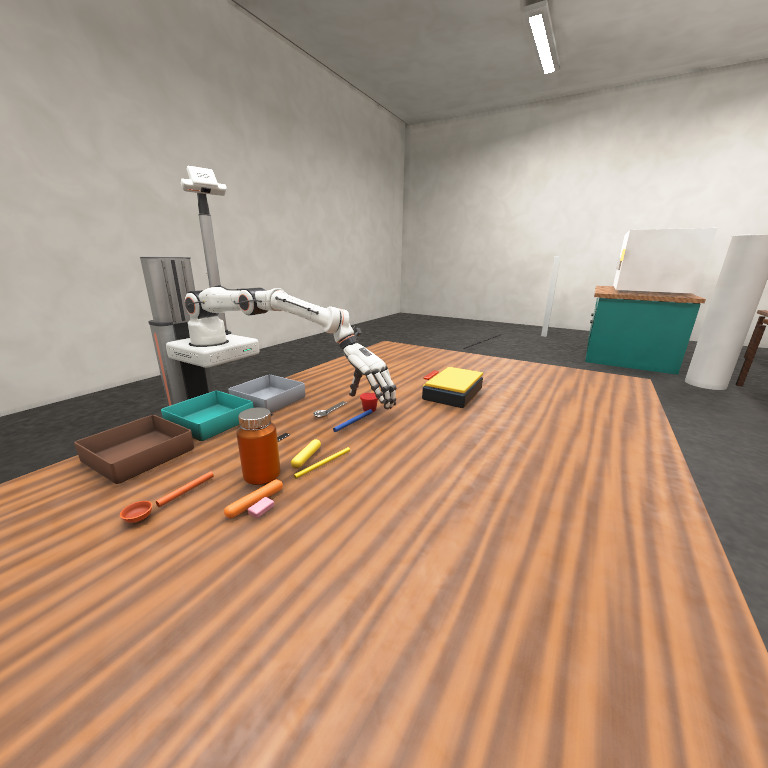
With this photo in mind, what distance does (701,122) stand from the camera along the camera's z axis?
5259mm

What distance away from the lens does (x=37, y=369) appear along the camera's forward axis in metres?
3.068

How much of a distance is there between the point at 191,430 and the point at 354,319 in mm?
6251

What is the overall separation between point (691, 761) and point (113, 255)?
4562mm

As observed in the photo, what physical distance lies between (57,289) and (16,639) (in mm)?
3718

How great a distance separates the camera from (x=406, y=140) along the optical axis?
749.1cm

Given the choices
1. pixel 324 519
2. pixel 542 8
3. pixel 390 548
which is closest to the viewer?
pixel 390 548

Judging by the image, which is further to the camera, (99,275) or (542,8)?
(542,8)

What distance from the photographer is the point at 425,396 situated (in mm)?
1338

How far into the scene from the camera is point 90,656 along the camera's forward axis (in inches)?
18.77

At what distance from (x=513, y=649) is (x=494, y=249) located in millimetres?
7753

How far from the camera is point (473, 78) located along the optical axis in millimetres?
5427

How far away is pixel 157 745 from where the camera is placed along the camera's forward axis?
0.391m

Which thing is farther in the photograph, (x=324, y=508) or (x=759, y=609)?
(x=759, y=609)

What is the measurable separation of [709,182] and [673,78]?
1.654 meters

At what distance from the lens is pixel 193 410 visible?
3.916 feet

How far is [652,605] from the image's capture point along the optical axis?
0.558 metres

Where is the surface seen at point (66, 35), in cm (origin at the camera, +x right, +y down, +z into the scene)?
(-260.7, -286.2, 284.6)

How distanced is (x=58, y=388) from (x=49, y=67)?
265.0 cm

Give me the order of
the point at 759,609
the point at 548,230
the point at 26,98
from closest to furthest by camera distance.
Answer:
the point at 759,609, the point at 26,98, the point at 548,230

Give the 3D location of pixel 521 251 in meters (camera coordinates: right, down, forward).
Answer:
(2.774, -2.673, 6.992)

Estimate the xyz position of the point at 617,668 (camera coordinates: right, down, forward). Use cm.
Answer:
(31.7, 38.7, 47.1)

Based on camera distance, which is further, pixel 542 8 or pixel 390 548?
pixel 542 8
